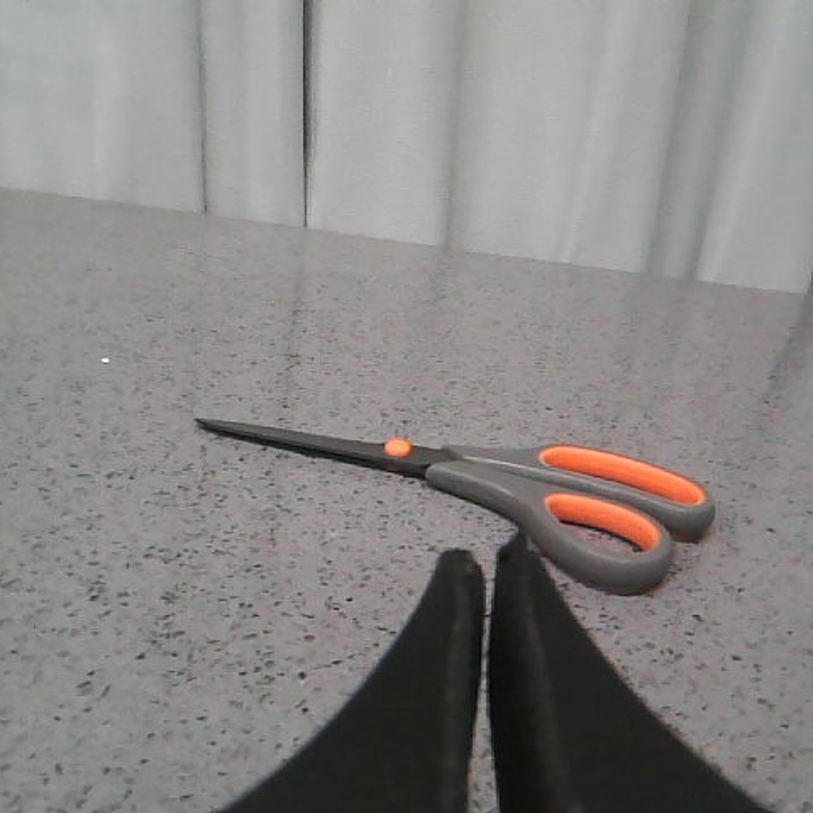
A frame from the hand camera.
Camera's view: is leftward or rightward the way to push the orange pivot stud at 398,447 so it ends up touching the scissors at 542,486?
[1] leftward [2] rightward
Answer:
2
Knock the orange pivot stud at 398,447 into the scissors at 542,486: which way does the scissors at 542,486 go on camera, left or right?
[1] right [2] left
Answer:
1
